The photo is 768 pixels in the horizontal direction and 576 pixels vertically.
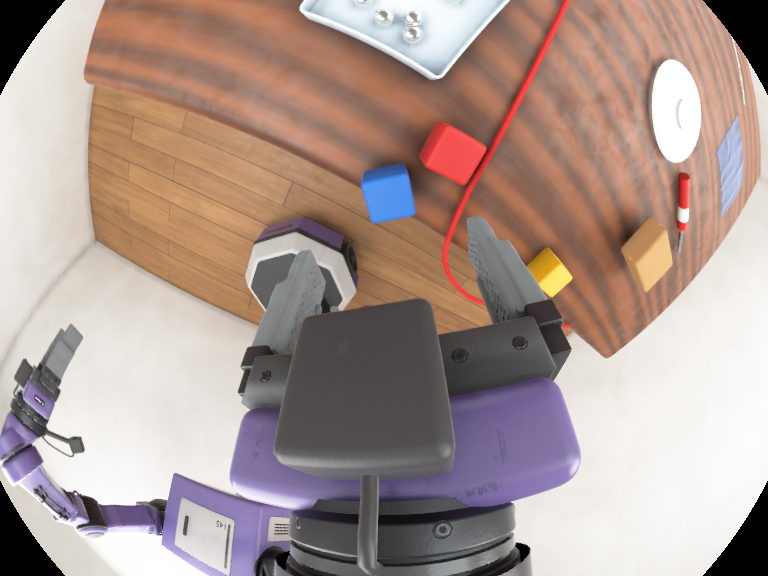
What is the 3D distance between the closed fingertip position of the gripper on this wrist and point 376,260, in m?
1.120

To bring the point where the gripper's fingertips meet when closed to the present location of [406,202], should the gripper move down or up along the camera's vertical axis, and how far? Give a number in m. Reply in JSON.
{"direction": "up", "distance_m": 0.066}

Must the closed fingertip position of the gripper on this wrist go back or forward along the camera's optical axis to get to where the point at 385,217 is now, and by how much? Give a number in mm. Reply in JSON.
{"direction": "forward", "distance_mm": 113}

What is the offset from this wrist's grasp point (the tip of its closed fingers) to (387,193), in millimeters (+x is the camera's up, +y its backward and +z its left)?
(73, -94, 1)

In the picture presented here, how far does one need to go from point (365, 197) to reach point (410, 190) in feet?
0.153

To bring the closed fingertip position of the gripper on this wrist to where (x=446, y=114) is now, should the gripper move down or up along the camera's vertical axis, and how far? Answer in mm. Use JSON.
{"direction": "up", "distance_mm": 168}

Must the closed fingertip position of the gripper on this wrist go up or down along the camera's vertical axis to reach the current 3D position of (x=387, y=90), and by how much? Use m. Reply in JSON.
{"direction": "up", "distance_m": 0.186}

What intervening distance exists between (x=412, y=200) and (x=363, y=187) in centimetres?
5.2

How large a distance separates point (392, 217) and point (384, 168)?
0.058 metres

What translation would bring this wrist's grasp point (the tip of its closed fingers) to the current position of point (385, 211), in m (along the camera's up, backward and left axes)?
(0.058, -0.108, 0.003)

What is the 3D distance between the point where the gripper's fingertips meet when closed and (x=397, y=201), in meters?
0.121

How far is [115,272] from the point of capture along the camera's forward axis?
108.9cm

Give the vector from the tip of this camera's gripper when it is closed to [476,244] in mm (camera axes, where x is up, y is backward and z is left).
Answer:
(0, 29, -44)

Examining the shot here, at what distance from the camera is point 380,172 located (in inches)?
10.15

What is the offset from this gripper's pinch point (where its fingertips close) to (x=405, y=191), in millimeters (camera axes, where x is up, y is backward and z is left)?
(75, -93, -17)

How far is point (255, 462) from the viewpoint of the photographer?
0.052 meters

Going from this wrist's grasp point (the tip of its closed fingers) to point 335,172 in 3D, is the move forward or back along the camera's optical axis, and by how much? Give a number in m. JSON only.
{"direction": "forward", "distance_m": 0.132}

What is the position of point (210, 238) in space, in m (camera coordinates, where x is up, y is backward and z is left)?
(0.264, -1.151, 0.926)

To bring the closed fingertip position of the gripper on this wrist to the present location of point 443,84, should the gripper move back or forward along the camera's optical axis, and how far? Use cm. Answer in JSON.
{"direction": "forward", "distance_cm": 5.5}

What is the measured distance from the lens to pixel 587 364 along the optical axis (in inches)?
58.30
